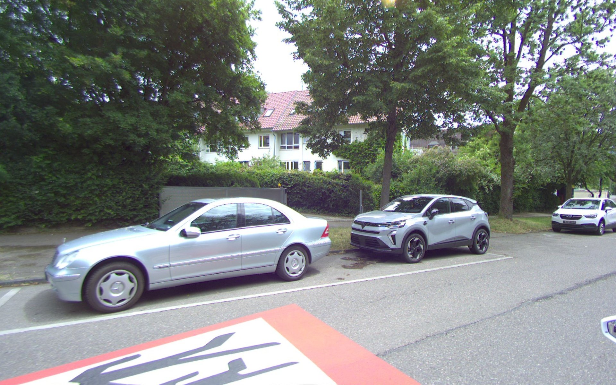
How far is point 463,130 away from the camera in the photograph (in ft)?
35.1

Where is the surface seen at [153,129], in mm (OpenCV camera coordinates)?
(-4518, -1804, 9114)

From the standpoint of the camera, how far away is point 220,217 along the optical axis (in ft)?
20.2

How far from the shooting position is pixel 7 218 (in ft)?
28.2

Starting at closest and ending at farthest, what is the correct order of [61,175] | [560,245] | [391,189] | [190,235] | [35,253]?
[190,235] → [35,253] → [61,175] → [560,245] → [391,189]

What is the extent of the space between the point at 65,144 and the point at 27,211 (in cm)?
208

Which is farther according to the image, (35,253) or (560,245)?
(560,245)

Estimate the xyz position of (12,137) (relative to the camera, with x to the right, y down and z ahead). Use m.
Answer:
(-7.53, -1.39, 8.00)

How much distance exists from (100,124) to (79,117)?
49 centimetres

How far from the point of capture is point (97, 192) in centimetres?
951

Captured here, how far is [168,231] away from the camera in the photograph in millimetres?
4422

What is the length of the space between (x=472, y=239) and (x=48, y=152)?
1188 cm

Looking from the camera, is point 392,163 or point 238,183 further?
point 392,163

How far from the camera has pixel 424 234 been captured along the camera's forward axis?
7.57 m

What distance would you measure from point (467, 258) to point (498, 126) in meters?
10.2

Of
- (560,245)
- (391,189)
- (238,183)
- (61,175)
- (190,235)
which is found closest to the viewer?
(190,235)

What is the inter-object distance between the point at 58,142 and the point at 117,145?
4.78 feet

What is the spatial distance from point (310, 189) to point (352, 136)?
46.6 ft

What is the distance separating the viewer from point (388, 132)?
419 inches

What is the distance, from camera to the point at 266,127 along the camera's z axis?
31.9 metres

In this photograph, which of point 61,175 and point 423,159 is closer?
point 61,175

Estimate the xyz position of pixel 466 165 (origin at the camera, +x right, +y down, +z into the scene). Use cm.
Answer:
(928, -165, 1874)

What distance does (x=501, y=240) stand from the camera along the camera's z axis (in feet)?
34.9
